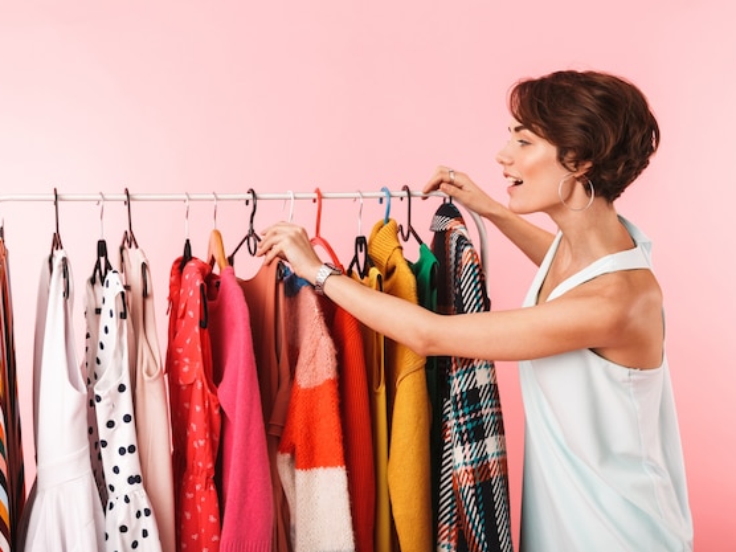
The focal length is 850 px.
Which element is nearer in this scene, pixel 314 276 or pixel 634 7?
pixel 314 276

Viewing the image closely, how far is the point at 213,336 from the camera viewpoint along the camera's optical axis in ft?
6.09

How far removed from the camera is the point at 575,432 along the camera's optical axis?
6.02ft

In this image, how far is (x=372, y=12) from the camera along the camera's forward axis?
3.15m

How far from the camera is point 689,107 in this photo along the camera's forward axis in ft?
11.0

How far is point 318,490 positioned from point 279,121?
5.57 feet

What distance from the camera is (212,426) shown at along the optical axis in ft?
5.78

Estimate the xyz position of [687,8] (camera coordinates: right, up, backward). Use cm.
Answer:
(125, 104, -332)

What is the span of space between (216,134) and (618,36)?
1.59 metres

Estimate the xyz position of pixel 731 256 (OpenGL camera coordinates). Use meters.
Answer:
(1.46, 0.08, -3.42)

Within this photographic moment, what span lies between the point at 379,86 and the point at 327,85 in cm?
19

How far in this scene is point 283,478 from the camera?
1.81 m

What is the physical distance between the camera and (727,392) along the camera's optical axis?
11.4 feet

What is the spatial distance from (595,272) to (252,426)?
2.58 ft

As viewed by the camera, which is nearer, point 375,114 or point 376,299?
point 376,299

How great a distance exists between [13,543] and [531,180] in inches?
52.7

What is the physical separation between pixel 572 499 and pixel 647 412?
25cm

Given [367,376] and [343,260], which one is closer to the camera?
[367,376]

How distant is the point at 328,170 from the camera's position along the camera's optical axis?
3132 mm

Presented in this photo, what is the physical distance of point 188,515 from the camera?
1.78 meters

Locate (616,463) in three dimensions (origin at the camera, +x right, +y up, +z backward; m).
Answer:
(0.54, -0.41, -1.85)
